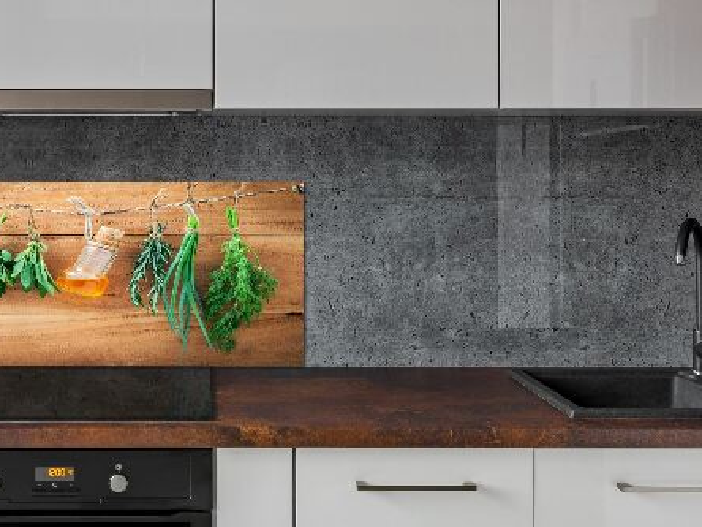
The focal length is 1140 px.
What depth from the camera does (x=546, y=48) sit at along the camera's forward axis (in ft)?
6.98

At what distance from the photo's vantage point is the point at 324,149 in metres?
2.43

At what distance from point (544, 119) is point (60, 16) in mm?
1053

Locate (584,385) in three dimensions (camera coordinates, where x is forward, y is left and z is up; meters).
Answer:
(2.41, -0.47, -0.25)

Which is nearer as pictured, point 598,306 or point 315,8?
point 315,8

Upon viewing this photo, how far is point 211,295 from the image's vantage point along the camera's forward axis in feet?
7.85

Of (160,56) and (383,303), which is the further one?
(383,303)

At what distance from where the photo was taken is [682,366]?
2531 mm

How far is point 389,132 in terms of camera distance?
8.03ft

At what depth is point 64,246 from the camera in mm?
2374

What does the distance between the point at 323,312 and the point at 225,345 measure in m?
0.22

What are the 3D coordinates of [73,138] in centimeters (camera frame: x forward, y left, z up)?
(237, 59, 27)

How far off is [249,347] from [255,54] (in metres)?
0.67

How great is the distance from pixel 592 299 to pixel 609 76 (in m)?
0.56

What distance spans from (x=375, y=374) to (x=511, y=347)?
0.32m

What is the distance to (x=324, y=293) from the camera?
2.45 meters

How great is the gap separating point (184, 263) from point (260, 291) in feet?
0.57

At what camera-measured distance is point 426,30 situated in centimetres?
210

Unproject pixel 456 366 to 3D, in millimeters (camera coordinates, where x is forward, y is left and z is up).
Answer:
(2492, -222, -221)

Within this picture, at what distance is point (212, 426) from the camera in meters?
1.78
